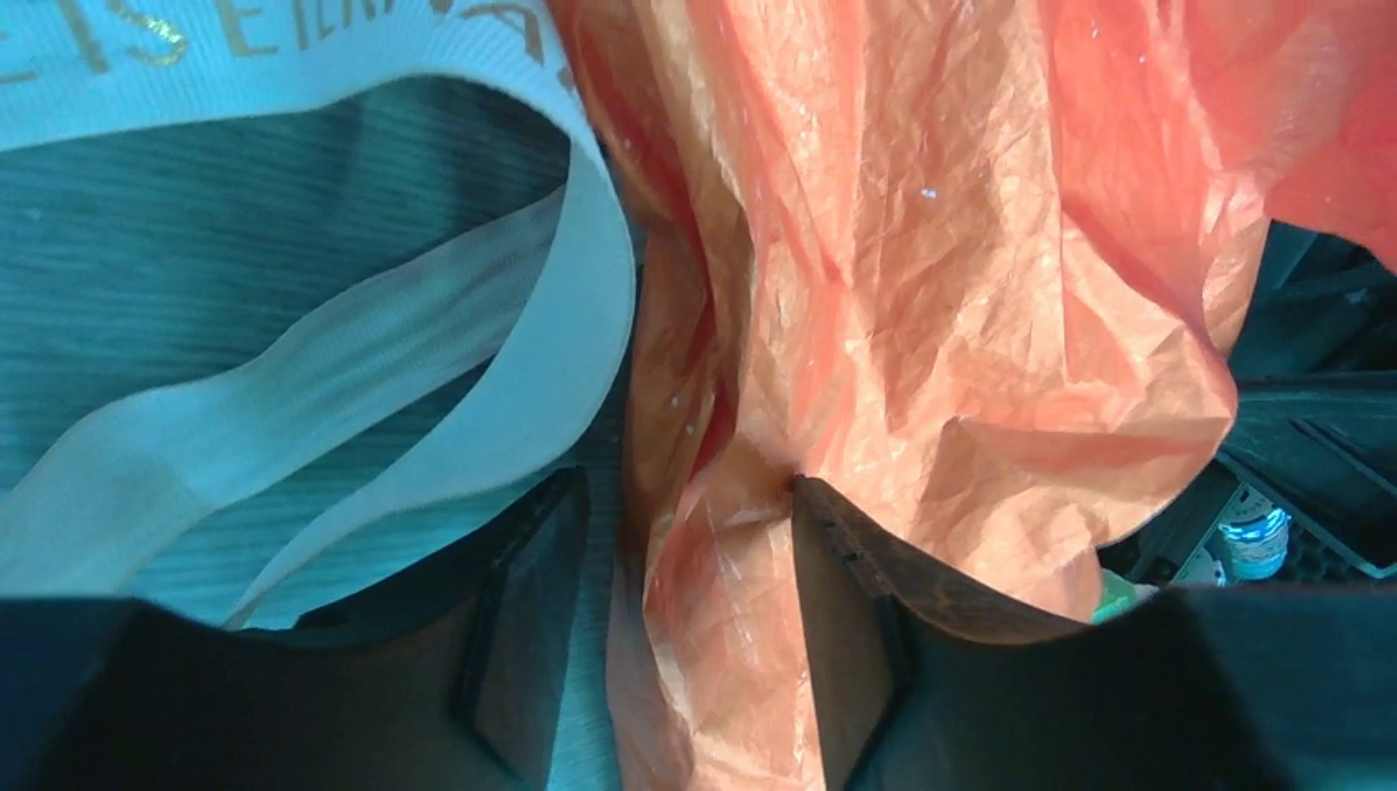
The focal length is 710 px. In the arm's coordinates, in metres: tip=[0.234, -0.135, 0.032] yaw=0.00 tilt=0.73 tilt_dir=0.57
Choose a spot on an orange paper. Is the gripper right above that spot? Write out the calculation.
Orange paper: pixel (957, 188)
Where the gripper would land: (683, 485)
Error right in the picture: about 0.041 m
Error up in the picture: about 0.061 m
Picture right, in the arm's axes = (cos(yaw), sin(yaw)) = (cos(0.00), sin(0.00)) = (1.000, 0.000)
Picture up, in the arm's axes = (-sin(yaw), cos(yaw)) = (0.000, 1.000)
Move = error right * picture right + error up * picture up = 0.041 * (1.000, 0.000) + 0.061 * (0.000, 1.000) = (0.041, 0.061) m
Target = tip + move = (0.234, -0.135) + (0.041, 0.061) = (0.275, -0.074) m
Length of the move = sqrt(0.041^2 + 0.061^2) = 0.073 m
Lined up (within 0.02 m)? 0.073 >= 0.02, so no
